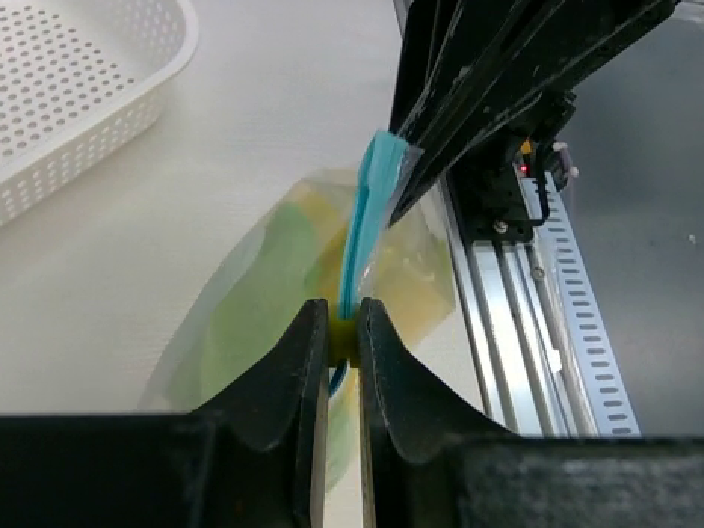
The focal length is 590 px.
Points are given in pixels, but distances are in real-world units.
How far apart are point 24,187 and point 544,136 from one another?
1.262 ft

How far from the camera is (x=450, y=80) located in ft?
0.481

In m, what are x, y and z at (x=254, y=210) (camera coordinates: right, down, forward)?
(-0.080, -0.044, 0.479)

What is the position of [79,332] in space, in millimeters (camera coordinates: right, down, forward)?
(-185, 47, 397)

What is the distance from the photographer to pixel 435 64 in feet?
0.524

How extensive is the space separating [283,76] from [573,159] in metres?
0.309

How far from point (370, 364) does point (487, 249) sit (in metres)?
0.444

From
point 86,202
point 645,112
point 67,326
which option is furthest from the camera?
point 645,112

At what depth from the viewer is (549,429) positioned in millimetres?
466

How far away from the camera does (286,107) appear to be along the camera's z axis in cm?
53.8

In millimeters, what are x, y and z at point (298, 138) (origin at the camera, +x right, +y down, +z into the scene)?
(-48, -113, 526)

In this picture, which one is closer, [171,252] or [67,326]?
[67,326]

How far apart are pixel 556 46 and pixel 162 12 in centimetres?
40.8

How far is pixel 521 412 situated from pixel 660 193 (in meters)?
0.315

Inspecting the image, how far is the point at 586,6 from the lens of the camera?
0.439ft

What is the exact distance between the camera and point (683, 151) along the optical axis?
668 millimetres

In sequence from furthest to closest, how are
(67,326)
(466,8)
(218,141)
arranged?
1. (218,141)
2. (67,326)
3. (466,8)

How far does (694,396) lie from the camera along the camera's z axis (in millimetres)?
520

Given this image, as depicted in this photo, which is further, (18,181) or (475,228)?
(475,228)

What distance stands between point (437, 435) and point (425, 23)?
0.484 ft

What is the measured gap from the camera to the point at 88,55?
1.632ft

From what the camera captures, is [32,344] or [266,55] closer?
[32,344]

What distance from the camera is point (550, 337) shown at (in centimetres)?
50.4
